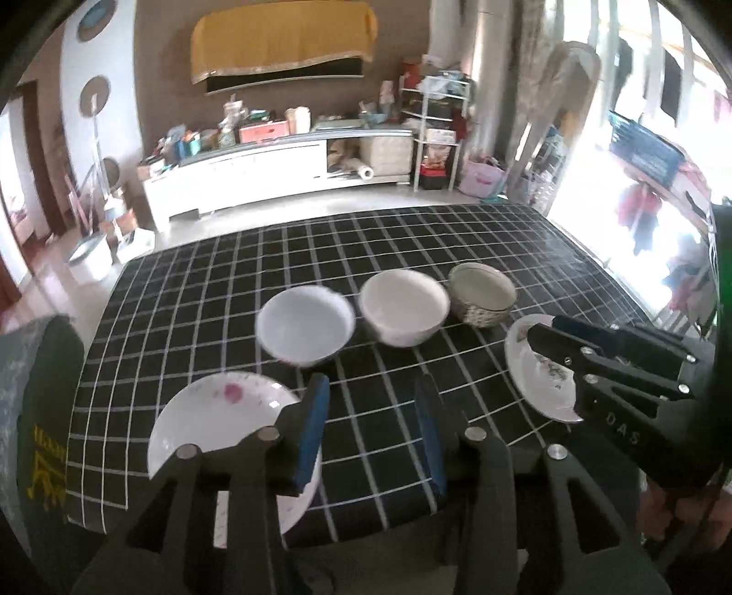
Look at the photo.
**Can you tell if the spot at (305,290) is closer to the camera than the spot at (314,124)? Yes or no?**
Yes.

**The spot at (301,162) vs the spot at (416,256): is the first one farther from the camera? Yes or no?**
Yes.

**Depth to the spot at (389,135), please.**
1.6 m.

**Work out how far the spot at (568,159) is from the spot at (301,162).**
2.2 m.

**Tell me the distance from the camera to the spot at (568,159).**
1.8 m.

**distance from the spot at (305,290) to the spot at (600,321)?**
0.5 m.

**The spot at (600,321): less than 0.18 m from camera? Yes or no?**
No.

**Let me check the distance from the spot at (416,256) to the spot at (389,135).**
1.5 m.

